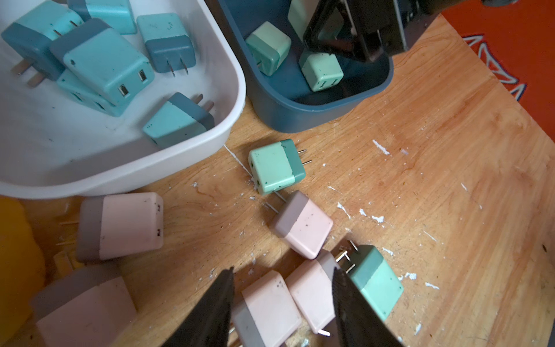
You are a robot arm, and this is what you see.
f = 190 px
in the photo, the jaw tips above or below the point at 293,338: above
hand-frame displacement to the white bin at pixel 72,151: 6.8 inches left, 1.1 inches up, 3.4 inches forward
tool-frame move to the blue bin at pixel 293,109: 0.4 inches right, 2.2 inches up, 4.0 inches forward
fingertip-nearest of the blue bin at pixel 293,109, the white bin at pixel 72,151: the blue bin
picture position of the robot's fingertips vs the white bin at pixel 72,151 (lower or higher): lower
